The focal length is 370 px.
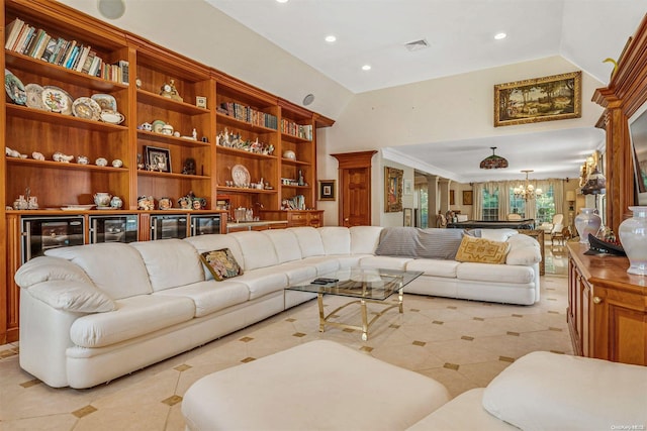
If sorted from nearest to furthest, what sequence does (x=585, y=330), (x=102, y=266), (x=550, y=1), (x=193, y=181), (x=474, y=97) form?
(x=585, y=330) → (x=102, y=266) → (x=550, y=1) → (x=193, y=181) → (x=474, y=97)

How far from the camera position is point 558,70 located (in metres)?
5.45

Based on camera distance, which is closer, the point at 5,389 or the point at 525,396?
the point at 525,396

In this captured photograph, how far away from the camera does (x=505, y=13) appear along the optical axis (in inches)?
165

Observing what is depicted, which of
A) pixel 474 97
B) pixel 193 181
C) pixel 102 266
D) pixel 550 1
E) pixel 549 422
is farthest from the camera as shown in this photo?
pixel 474 97

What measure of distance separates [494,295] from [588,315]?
246cm

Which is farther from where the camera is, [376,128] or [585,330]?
[376,128]

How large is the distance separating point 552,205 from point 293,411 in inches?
616

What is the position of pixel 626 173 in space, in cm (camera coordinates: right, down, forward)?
(268, -38, 327)

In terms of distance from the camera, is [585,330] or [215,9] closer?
[585,330]

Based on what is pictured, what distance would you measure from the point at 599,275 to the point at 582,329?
24.1 inches

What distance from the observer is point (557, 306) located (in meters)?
4.21

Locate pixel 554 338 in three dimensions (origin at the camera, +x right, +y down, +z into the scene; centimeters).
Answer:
(201, 107, 321)

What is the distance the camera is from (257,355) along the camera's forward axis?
2873 millimetres

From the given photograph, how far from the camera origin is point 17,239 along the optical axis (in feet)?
10.2

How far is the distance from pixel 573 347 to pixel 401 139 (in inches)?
186

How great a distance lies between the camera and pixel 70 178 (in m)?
3.89

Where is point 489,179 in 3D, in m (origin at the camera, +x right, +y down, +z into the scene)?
(6.72, -1.47, 14.91)

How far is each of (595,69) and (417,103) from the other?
2.72m

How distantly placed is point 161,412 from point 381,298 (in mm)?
1793

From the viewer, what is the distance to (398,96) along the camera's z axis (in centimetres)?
676

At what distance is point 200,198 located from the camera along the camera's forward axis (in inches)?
200

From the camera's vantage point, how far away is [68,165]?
3.58m
